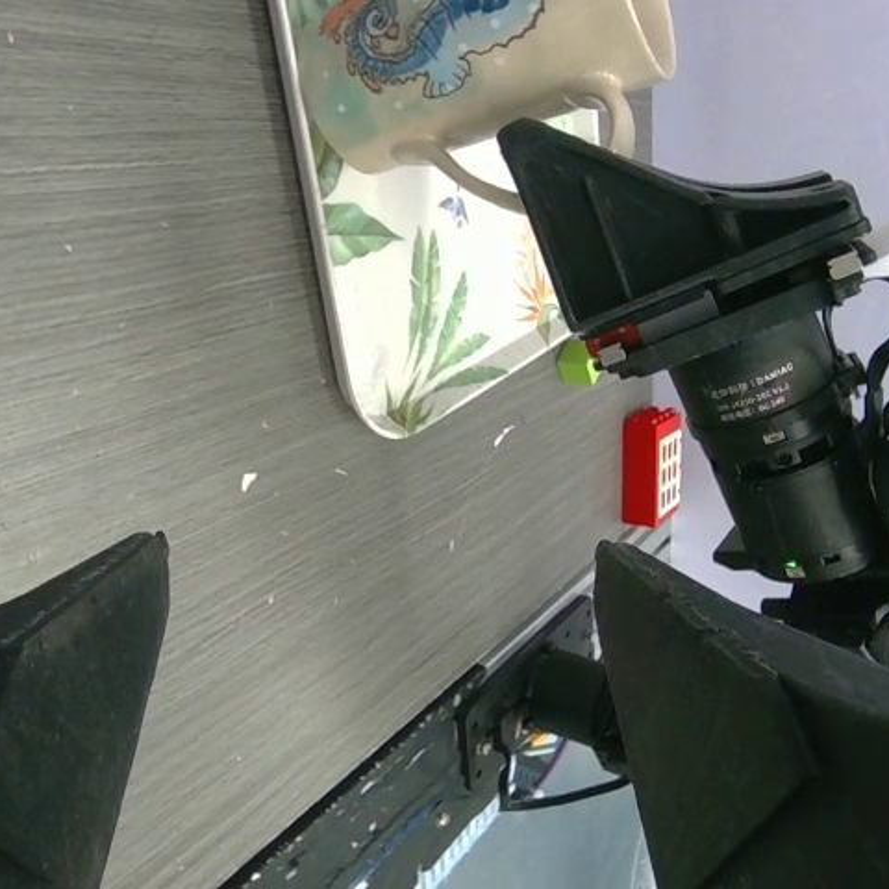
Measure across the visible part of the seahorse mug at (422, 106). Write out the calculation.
Actual span ≈ 14.3 cm
Edges: (306, 106), (628, 106)
Apparent span = 628 − 306 = 322 px
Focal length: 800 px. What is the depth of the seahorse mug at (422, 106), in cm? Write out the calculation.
Distance = focal length × actual span ÷ apparent span = 800 × 14.3 ÷ 322 = 35.5 cm
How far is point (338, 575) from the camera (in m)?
0.430
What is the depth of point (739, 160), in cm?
69.9
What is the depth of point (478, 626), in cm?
55.7
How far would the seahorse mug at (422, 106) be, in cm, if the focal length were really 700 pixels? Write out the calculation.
Distance = focal length × actual span ÷ apparent span = 700 × 14.3 ÷ 322 = 31.1 cm
